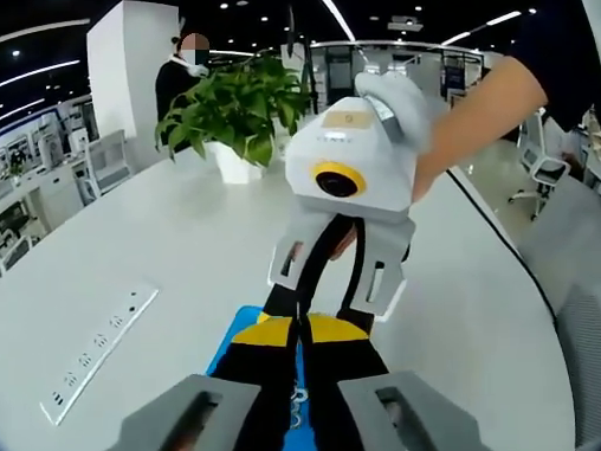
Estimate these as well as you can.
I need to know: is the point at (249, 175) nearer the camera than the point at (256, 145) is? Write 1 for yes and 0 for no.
0

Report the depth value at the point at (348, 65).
About 196.3 inches.

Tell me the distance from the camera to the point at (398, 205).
About 5.2 inches.

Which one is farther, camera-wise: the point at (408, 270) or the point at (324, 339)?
The point at (408, 270).

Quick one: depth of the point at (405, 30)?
About 159.9 inches.

